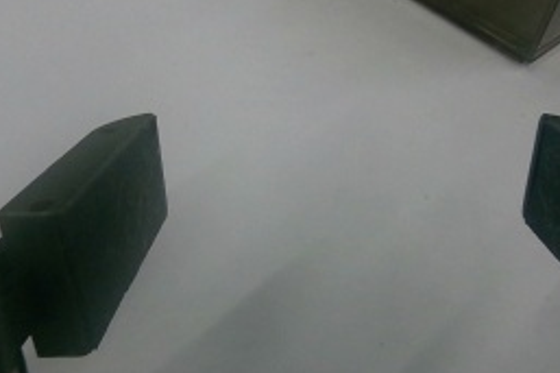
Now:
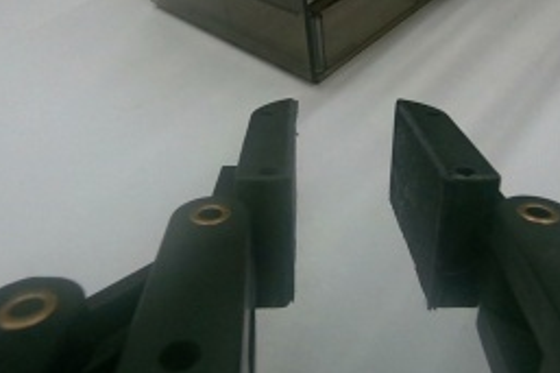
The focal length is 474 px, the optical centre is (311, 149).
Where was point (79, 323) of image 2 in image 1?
on the gripper
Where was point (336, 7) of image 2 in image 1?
out of view
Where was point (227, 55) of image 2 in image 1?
[405, 10]
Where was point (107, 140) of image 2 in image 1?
[280, 89]
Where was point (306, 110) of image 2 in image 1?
[518, 92]
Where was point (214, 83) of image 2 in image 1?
[397, 41]
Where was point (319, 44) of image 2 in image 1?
[552, 17]
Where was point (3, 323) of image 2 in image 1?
on the gripper
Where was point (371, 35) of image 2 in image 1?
out of view
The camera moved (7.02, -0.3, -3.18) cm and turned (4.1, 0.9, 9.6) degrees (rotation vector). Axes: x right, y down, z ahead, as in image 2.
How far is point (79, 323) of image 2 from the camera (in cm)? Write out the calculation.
In image 1: it moves with the camera, so can't triangulate
Depth ~ 5.9 cm
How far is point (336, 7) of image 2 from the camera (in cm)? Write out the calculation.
In image 1: out of view, so can't triangulate
Depth ~ 19.7 cm
